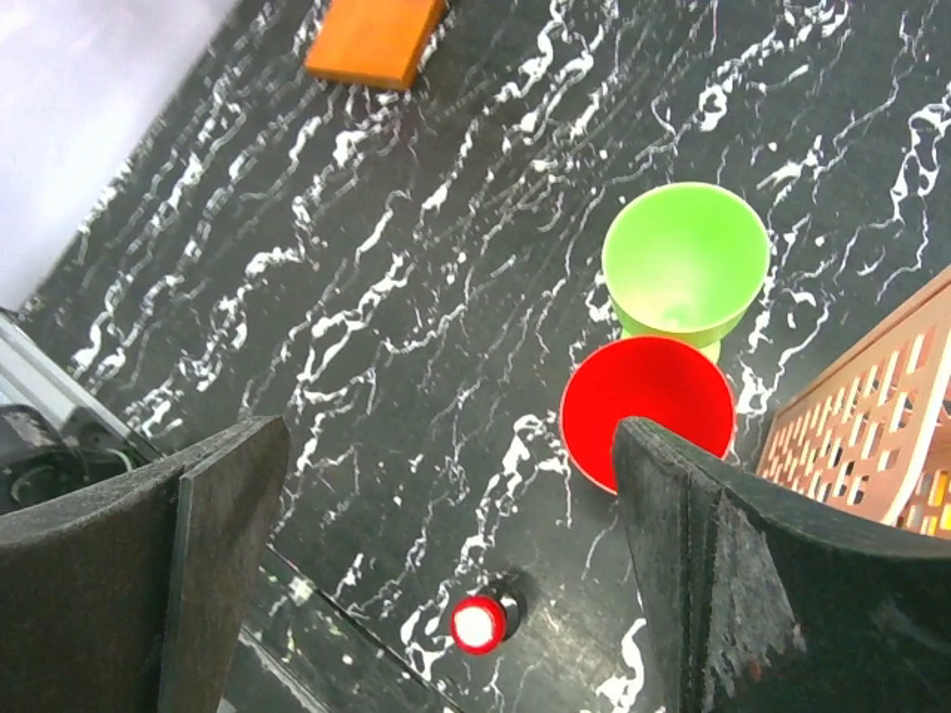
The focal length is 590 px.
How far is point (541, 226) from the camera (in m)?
0.508
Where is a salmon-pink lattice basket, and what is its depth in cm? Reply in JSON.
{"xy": [859, 444], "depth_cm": 21.4}
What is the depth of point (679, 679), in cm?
10.7
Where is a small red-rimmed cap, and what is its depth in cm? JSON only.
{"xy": [477, 624], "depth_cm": 36.7}
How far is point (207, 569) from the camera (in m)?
0.107
